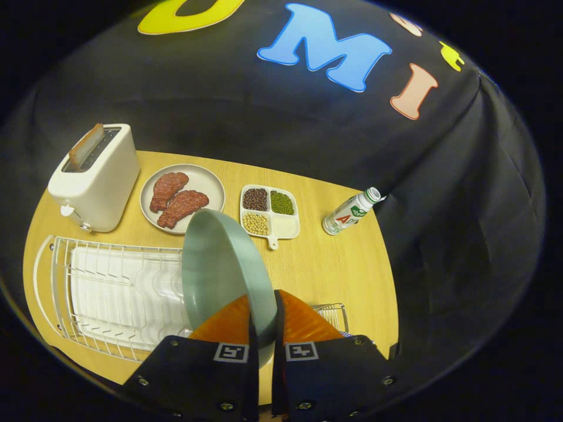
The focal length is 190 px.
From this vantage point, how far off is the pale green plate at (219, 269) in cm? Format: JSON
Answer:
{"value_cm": 21.7}
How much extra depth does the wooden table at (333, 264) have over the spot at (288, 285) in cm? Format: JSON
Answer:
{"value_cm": 8.8}
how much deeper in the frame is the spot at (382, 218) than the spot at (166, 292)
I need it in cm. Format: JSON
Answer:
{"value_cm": 68.4}
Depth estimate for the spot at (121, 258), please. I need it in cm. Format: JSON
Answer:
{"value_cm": 27.4}
